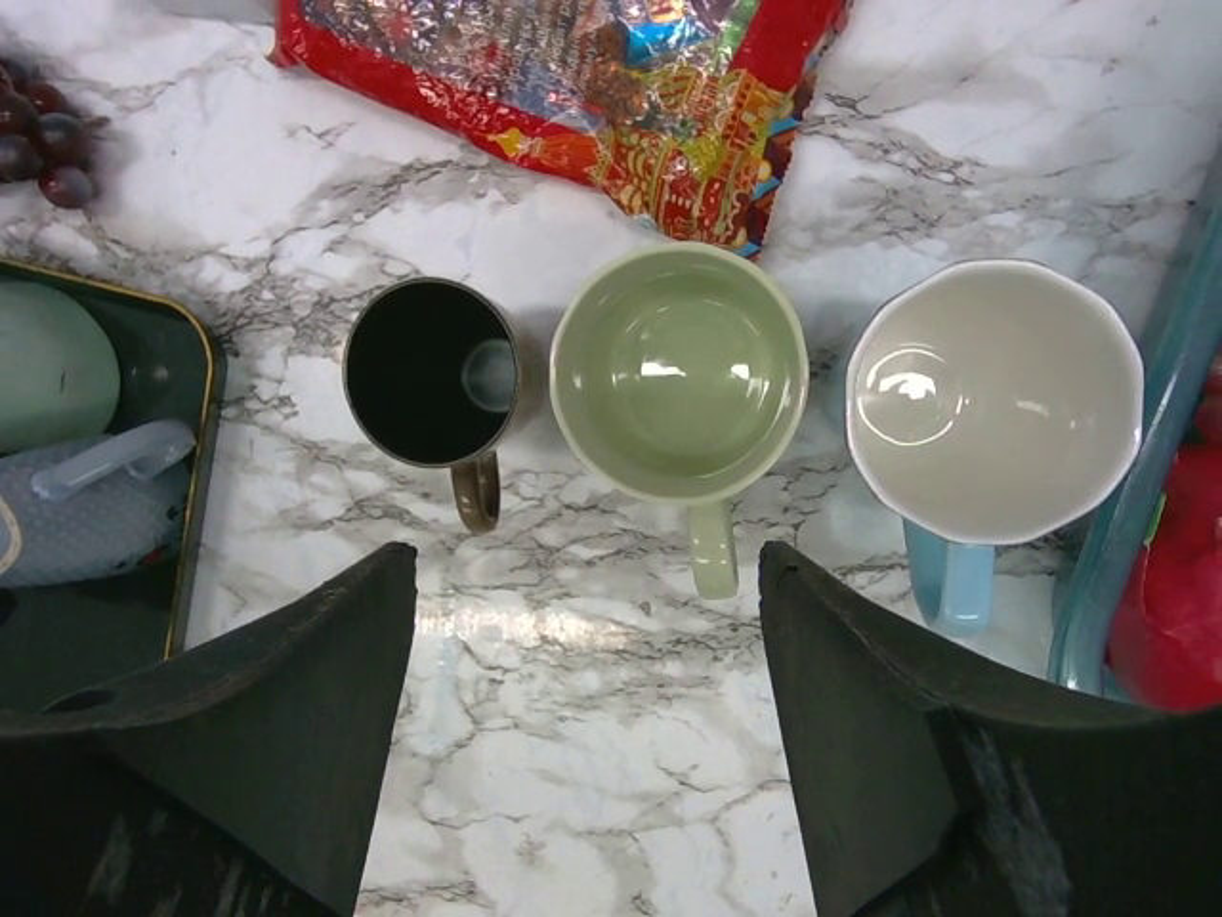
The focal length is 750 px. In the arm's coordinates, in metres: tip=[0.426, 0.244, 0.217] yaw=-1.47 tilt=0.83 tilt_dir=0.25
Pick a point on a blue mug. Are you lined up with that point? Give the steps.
Blue mug: pixel (986, 411)
Where the gripper would land if lowered vertically: (650, 503)
Error right in the picture ≈ 0.126 m
Error up in the picture ≈ 0.031 m
Picture right, in the arm's axes = (cos(yaw), sin(yaw)) = (cos(-1.47), sin(-1.47)) = (0.101, -0.995)
Picture up, in the arm's axes = (-sin(yaw), cos(yaw)) = (0.995, 0.101)
Move = error right × picture right + error up × picture up = 0.126 × (0.101, -0.995) + 0.031 × (0.995, 0.101) = (0.044, -0.122) m
New position = tip + move = (0.426, 0.244) + (0.044, -0.122) = (0.470, 0.122) m
Length of the move = √(0.044² + (-0.122)²) = 0.130 m
Lined up (within 0.02 m)? 0.130 ≥ 0.02, so no
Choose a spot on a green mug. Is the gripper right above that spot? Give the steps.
Green mug: pixel (680, 373)
Where the gripper would land if lowered vertically: (650, 503)
Error right in the picture ≈ 0.004 m
Error up in the picture ≈ 0.049 m
Picture right, in the arm's axes = (cos(yaw), sin(yaw)) = (cos(-1.47), sin(-1.47)) = (0.101, -0.995)
Picture up, in the arm's axes = (-sin(yaw), cos(yaw)) = (0.995, 0.101)
Move = error right × picture right + error up × picture up = 0.004 × (0.101, -0.995) + 0.049 × (0.995, 0.101) = (0.049, 0.001) m
New position = tip + move = (0.426, 0.244) + (0.049, 0.001) = (0.475, 0.245) m
Length of the move = √(0.049² + 0.001²) = 0.049 m
Lined up (within 0.02 m)? 0.049 ≥ 0.02, so no
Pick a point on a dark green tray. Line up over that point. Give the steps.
Dark green tray: pixel (69, 639)
Where the gripper would land if lowered vertically: (650, 503)
Error right in the picture ≈ -0.326 m
Error up in the picture ≈ -0.086 m
Picture right, in the arm's axes = (cos(yaw), sin(yaw)) = (cos(-1.47), sin(-1.47)) = (0.101, -0.995)
Picture up, in the arm's axes = (-sin(yaw), cos(yaw)) = (0.995, 0.101)
Move = error right × picture right + error up × picture up = -0.326 × (0.101, -0.995) + (-0.086) × (0.995, 0.101) = (-0.118, 0.316) m
New position = tip + move = (0.426, 0.244) + (-0.118, 0.316) = (0.308, 0.560) m
Length of the move = √((-0.118)² + 0.316²) = 0.337 m
Lined up already (within 0.02 m)? 0.337 ≥ 0.02, so no
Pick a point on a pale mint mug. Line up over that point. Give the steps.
Pale mint mug: pixel (58, 358)
Where the gripper would land if lowered vertically: (650, 503)
Error right in the picture ≈ -0.286 m
Error up in the picture ≈ 0.061 m
Picture right, in the arm's axes = (cos(yaw), sin(yaw)) = (cos(-1.47), sin(-1.47)) = (0.101, -0.995)
Picture up, in the arm's axes = (-sin(yaw), cos(yaw)) = (0.995, 0.101)
Move = error right × picture right + error up × picture up = -0.286 × (0.101, -0.995) + 0.061 × (0.995, 0.101) = (0.032, 0.291) m
New position = tip + move = (0.426, 0.244) + (0.032, 0.291) = (0.458, 0.535) m
Length of the move = √(0.032² + 0.291²) = 0.293 m
Lined up already (within 0.02 m)? 0.293 ≥ 0.02, so no
